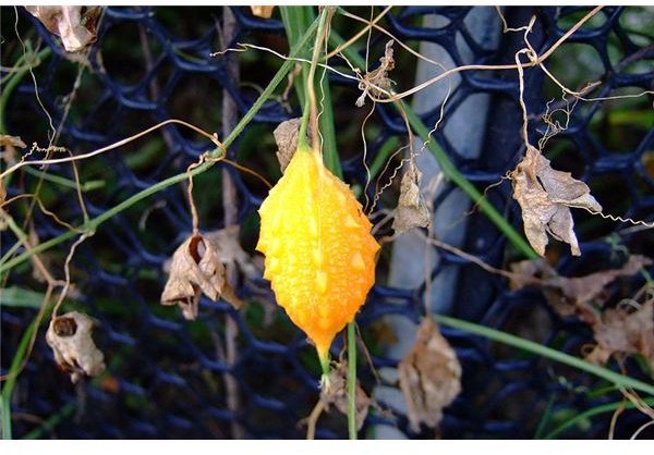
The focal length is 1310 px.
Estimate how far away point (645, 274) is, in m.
0.569
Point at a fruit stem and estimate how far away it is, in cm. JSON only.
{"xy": [311, 86], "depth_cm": 43.4}
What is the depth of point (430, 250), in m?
0.587
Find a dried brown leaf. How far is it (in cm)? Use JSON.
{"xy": [572, 286], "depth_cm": 56.8}
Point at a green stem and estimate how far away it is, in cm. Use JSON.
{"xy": [447, 162], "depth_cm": 53.7}
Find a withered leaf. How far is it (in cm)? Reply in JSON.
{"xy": [428, 377], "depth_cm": 58.3}
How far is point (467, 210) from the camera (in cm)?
58.6
